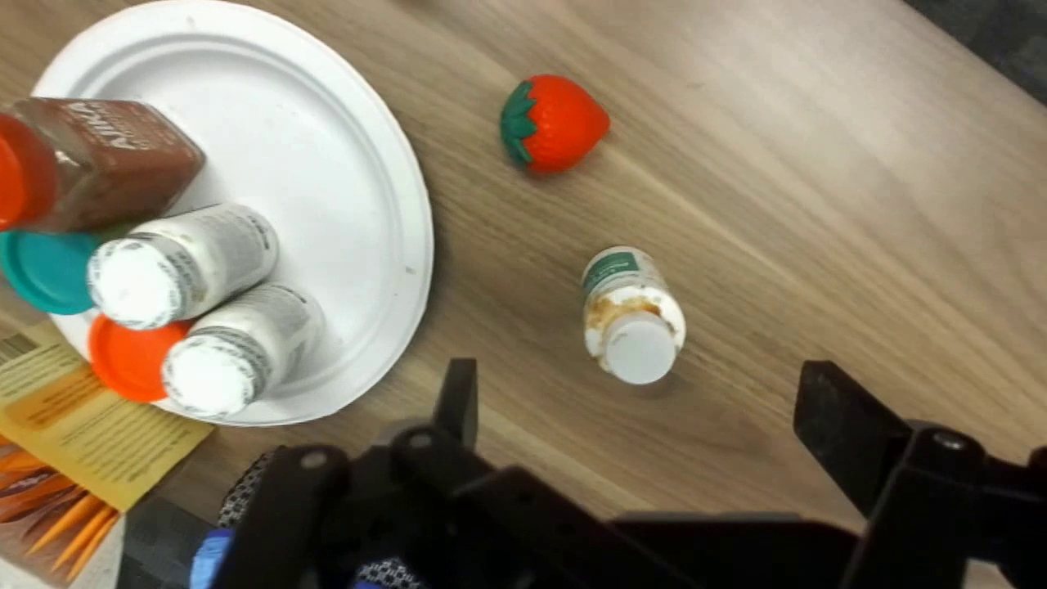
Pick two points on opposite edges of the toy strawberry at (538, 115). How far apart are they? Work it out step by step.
Real size ≈ 4.3 cm
Endpoints: (513, 90), (582, 159)
Size in the image = √((582 − 513)² + (159 − 90)²) = 98 px
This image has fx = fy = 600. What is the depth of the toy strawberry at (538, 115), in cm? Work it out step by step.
Depth = focal length × real size ÷ size in the image = 600 × 4.3 ÷ 98 = 26.3 cm
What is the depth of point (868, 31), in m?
0.279
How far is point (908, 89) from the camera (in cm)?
28.5
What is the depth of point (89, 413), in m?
0.313
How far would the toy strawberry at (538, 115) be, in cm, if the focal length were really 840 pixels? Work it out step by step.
Depth = focal length × real size ÷ size in the image = 840 × 4.3 ÷ 98 = 36.9 cm
